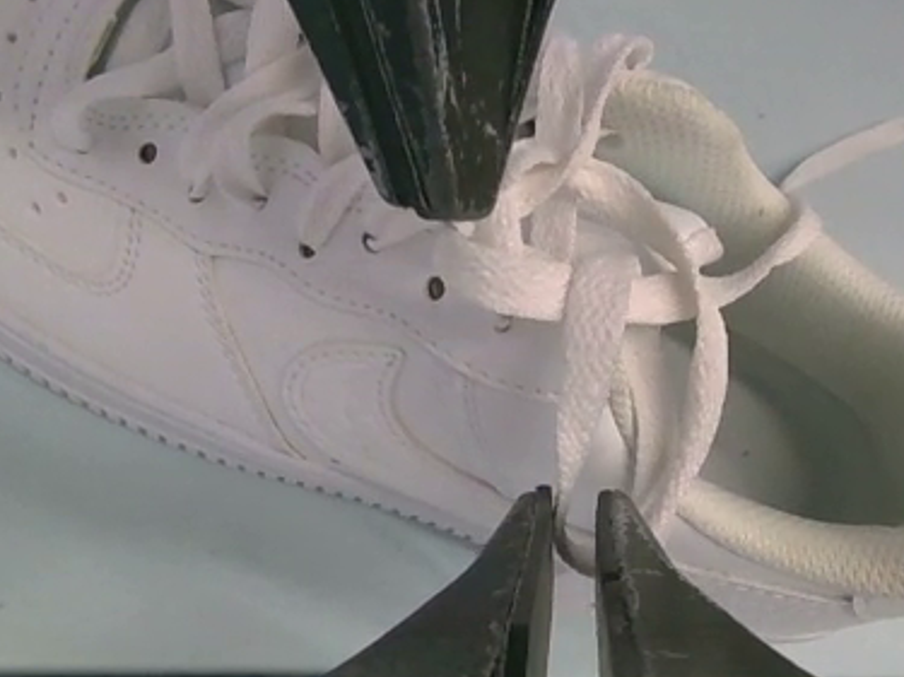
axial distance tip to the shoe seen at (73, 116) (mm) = 65
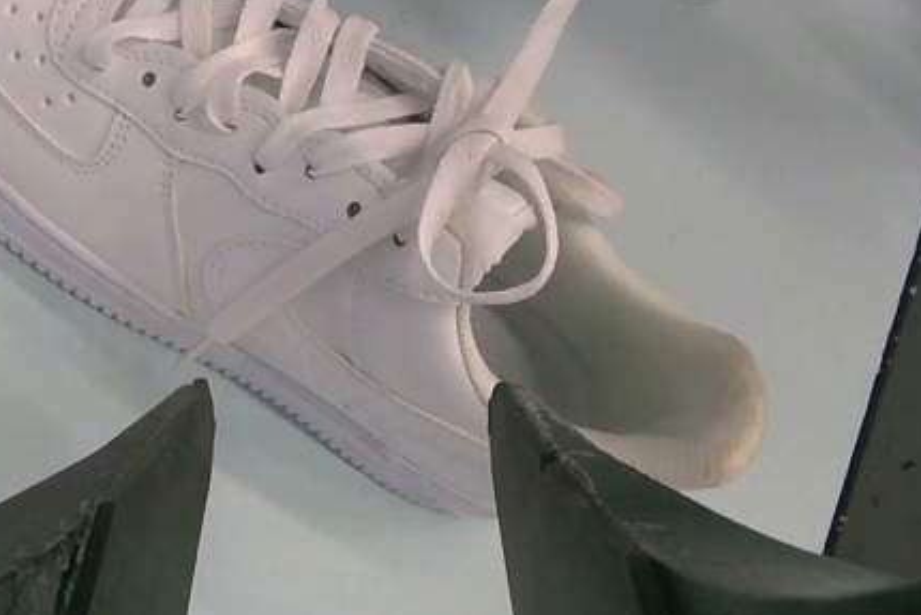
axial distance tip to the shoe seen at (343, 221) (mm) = 59
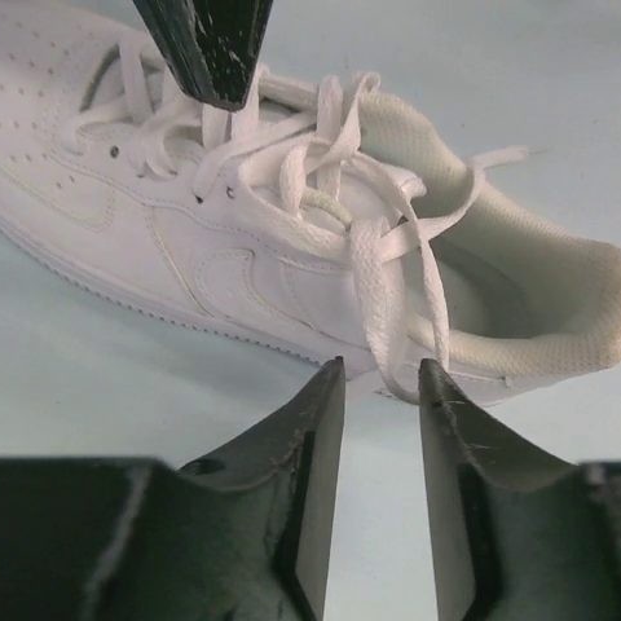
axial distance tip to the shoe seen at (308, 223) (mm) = 26
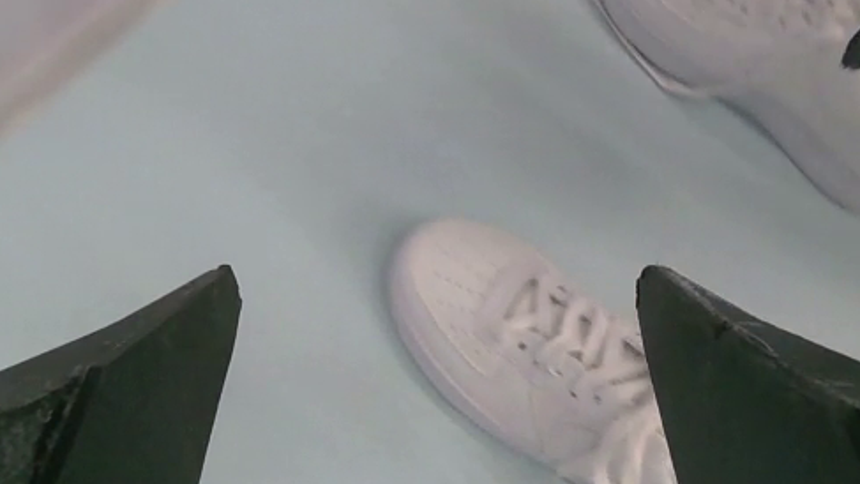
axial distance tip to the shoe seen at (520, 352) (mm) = 96
